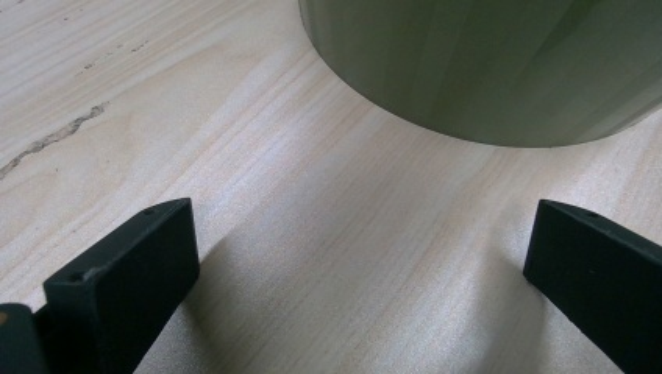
**Is the spot at pixel (286, 148) less than 5 centimetres from the camera? Write 1 for yes and 0 for no.**
0

**Is the spot at pixel (166, 296) less than 10 centimetres from the camera? Write 1 for yes and 0 for no.**
1

**Is the spot at pixel (164, 122) less than 20 centimetres from the camera? Write 1 for yes and 0 for no.**
1

**Is the spot at pixel (252, 326) less than 5.2 centimetres from the camera? Write 1 for yes and 0 for no.**
0

**Is the bin wall seen at (486, 70) less than 18 centimetres from the camera? Write 1 for yes and 0 for no.**
1

**Is the spot at pixel (286, 352) less than 3.5 centimetres from the camera? Write 1 for yes and 0 for no.**
0

**How far is the spot at pixel (286, 352) away from the bin wall seen at (486, 70)? Give it in centimeters. No need to be exact. Leave out the unit.**
9

**How far do you reckon the spot at pixel (286, 148) is from the spot at pixel (252, 326)? Give it in centimeters. No need to be exact. Leave out the unit.**
6

